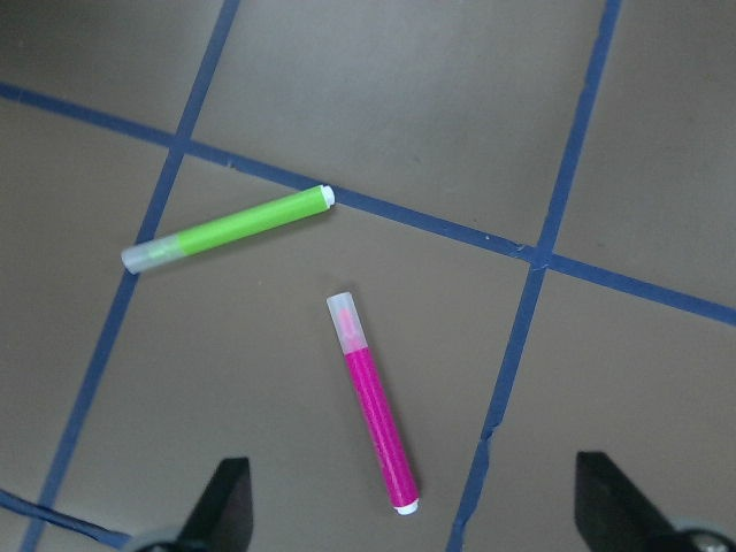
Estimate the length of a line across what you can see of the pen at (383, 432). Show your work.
Actual size: about 13.3 cm
Edge pixels: (339, 295), (409, 513)
Size in pixels = sqrt((409 - 339)^2 + (513 - 295)^2) = 229 px
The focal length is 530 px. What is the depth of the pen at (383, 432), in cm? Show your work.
Distance from the camera = focal length * actual size / size in pixels = 530 * 13.3 / 229 = 30.8 cm
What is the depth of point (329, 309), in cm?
32.5
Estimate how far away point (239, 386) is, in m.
0.324
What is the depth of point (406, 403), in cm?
32.2
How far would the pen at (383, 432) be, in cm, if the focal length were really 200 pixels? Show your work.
Distance from the camera = focal length * actual size / size in pixels = 200 * 13.3 / 229 = 11.6 cm
